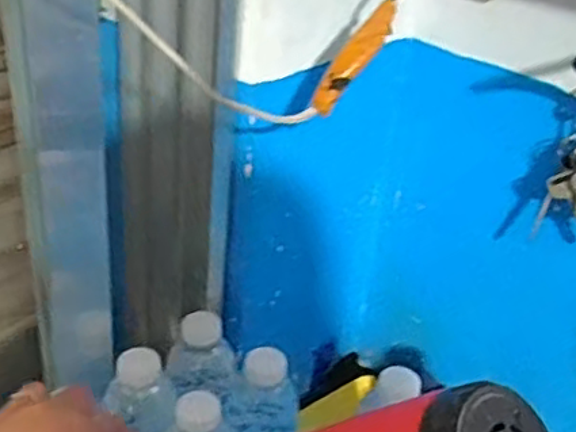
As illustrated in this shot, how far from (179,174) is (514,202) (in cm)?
28.7

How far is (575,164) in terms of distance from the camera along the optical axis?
56.7 centimetres

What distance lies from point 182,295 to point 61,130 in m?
0.25

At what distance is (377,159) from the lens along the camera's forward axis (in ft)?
2.38

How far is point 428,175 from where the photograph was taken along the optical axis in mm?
710

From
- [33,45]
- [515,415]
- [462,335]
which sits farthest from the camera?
[462,335]

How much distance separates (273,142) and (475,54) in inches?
7.28

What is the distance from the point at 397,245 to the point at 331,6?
276 mm

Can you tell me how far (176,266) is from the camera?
66.0 cm

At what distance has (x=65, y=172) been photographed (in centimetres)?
48.3

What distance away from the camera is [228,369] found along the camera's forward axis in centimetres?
61.0

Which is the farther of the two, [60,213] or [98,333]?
[98,333]

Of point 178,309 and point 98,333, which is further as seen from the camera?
point 178,309

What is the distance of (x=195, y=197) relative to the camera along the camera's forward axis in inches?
23.78

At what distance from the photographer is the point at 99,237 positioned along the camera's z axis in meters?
0.53

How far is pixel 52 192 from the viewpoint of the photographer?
0.49m

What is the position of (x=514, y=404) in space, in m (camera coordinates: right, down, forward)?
(0.091, 0.075, 0.302)

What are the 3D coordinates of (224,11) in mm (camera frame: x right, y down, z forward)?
(-44, -140, 526)

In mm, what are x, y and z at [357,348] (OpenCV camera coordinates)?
(79, 151, 860)

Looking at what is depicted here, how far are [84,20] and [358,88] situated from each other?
1.072ft

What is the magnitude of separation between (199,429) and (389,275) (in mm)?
320

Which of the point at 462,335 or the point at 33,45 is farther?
the point at 462,335

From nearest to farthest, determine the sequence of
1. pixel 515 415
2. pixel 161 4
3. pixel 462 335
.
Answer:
1. pixel 515 415
2. pixel 161 4
3. pixel 462 335
